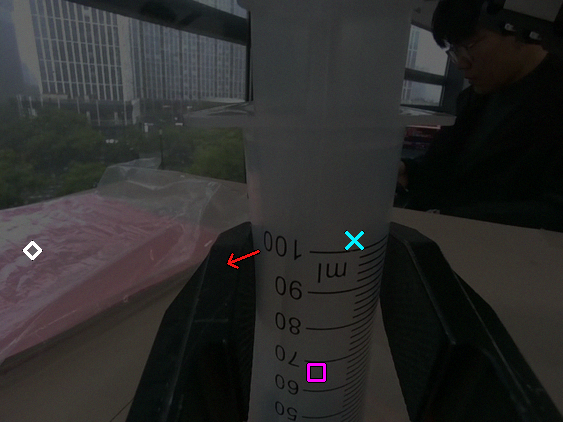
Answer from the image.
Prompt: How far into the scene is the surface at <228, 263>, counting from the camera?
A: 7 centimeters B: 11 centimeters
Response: A: 7 centimeters

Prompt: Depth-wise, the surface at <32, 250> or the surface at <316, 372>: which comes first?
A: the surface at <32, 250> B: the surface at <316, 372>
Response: B: the surface at <316, 372>

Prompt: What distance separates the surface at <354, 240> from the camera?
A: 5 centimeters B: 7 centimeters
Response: B: 7 centimeters

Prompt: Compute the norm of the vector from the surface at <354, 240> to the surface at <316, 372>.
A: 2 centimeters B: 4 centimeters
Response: B: 4 centimeters

